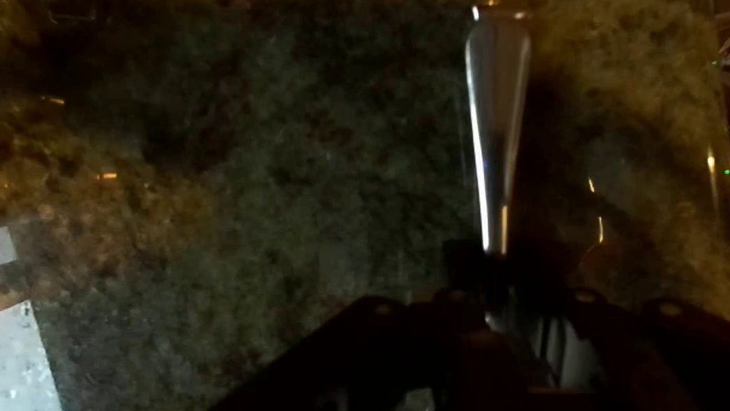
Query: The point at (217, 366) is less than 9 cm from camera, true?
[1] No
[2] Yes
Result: [1] No
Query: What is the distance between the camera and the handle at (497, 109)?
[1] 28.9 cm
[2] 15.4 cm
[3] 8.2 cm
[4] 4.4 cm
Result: [2] 15.4 cm
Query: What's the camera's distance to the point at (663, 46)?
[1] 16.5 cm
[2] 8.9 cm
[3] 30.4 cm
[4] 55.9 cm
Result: [1] 16.5 cm
